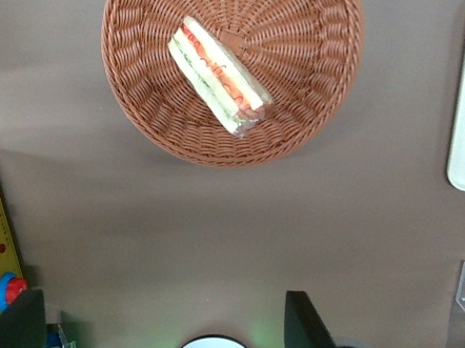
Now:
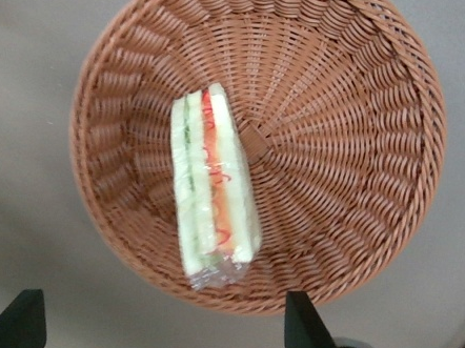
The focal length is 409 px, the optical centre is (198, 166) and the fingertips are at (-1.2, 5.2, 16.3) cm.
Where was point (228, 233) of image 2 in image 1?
[241, 96]
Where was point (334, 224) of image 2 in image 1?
[315, 62]
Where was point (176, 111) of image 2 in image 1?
[172, 49]
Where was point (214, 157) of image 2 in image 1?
[209, 60]
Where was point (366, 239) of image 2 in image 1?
[338, 57]
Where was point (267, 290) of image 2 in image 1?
[295, 128]
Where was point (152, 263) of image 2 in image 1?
[214, 154]
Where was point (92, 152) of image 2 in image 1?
[138, 106]
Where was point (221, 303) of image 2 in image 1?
[270, 153]
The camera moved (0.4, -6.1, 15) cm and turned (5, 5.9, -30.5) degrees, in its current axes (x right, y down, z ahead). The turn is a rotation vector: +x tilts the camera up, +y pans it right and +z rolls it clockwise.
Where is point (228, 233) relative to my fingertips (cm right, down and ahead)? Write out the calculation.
In image 1: (241, 96)
Lens distortion: small
Corrected for the turn = (241, 96) rotated by (-5, -5.9, 30.5) degrees = (220, 151)
Parallax in y = 151 - 233 = -82 px
Pixels from centre = 151 - 166 = -15 px
Depth = (focal length * move down - pixels from centre * move ahead) / parallax = (409 * (-6.1) - (-15) * 15) / (-82) = (-2494.9 - (-225)) / (-82) = -2269.9 / (-82) = 27.7 cm
Right of the camera = (x - centre x) * depth / focal length = (228 - 198) * 27.7 / 409 = 2.0 cm
Down from the camera = (y - centre y) * depth / focal length = (233 - 166) * 27.7 / 409 = 4.5 cm
Offset = (right, down, depth) - fingertips = (2.0, 4.5, 27.7) - (-1.2, 5.2, 16.3) = (3.2, -0.7, 11.4) cm
Between the fingers? no
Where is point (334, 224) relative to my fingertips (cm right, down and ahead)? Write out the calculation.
In image 1: (315, 62)
Lens distortion: small
Corrected for the turn = (315, 62) rotated by (-5, -5.9, 30.5) degrees = (297, 160)
Parallax in y = 160 - 224 = -64 px
Pixels from centre = 160 - 166 = -6 px
Depth = (focal length * move down - pixels from centre * move ahead) / parallax = (409 * (-6.1) - (-6) * 15) / (-64) = (-2494.9 - (-90)) / (-64) = -2404.9 / (-64) = 37.6 cm
Right of the camera = (x - centre x) * depth / focal length = (334 - 198) * 37.6 / 409 = 12.5 cm
Down from the camera = (y - centre y) * depth / focal length = (224 - 166) * 37.6 / 409 = 5.3 cm
Offset = (right, down, depth) - fingertips = (12.5, 5.3, 37.6) - (-1.2, 5.2, 16.3) = (13.7, 0.1, 21.3) cm
Between the fingers? no
